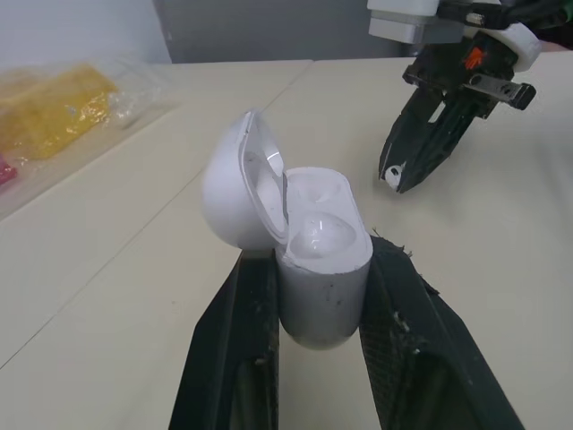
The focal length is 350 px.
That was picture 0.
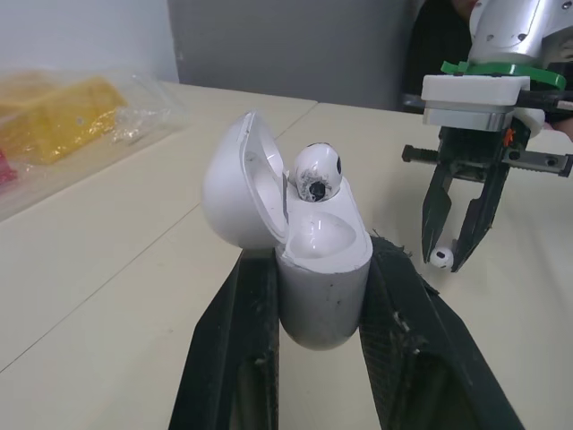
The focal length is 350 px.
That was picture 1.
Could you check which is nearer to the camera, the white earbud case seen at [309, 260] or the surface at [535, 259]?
The white earbud case seen at [309, 260] is in front.

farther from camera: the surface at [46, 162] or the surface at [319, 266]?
The surface at [46, 162] is farther.

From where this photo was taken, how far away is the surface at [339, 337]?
7.8 centimeters, roughly.

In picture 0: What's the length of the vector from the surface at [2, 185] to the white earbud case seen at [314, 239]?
Roughly 43.9 centimeters.

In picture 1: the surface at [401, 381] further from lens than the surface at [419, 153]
no

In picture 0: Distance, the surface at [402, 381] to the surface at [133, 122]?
50.6 centimeters

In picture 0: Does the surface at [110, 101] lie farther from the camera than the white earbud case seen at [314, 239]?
yes

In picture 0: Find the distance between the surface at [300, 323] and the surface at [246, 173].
Roughly 3.5 centimeters.

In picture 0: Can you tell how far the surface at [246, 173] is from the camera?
I'd estimate 6.9 centimeters.

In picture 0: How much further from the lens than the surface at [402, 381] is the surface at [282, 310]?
The surface at [282, 310] is farther by 2.0 centimeters.

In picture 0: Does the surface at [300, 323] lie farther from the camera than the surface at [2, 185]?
no

